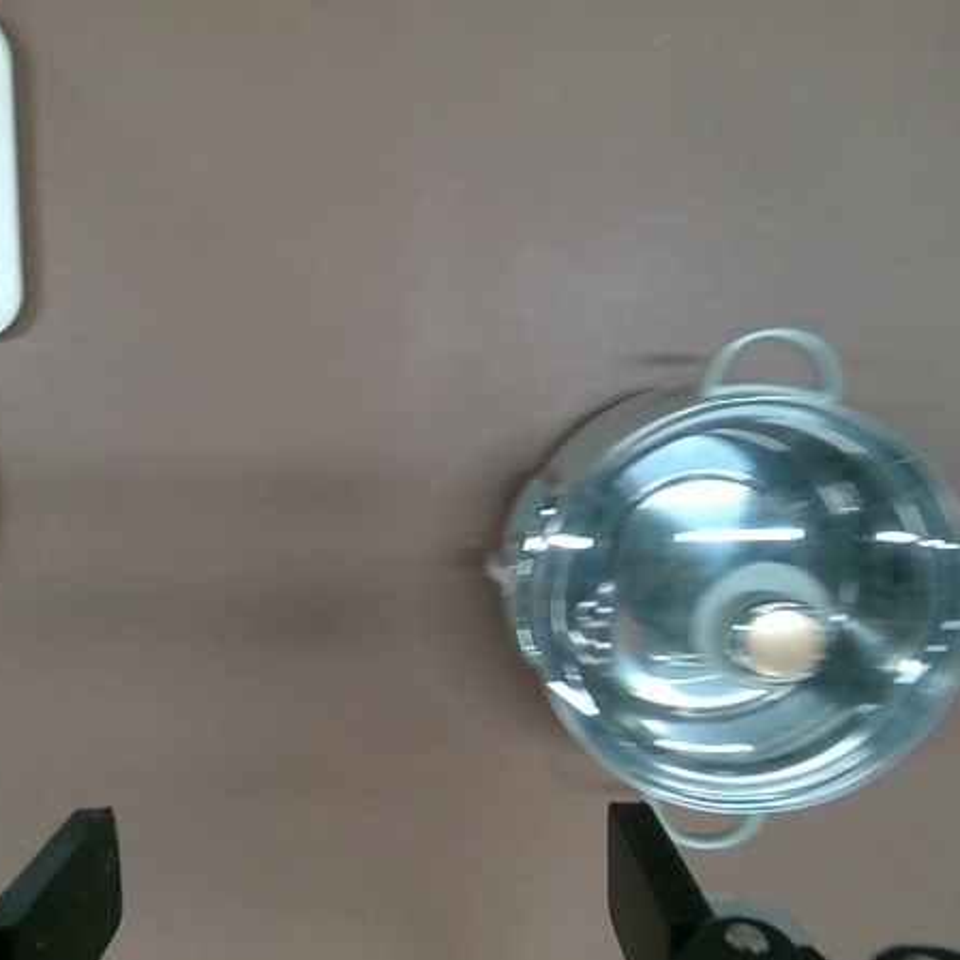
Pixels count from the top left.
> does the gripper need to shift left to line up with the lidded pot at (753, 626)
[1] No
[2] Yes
1
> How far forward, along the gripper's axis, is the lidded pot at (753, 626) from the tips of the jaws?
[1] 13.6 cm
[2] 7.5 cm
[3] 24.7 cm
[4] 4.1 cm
3
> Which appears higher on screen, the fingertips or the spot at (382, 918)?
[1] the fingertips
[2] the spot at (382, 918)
1
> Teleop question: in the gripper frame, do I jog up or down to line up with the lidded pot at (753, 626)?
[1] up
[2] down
2
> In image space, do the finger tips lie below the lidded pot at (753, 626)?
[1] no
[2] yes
2
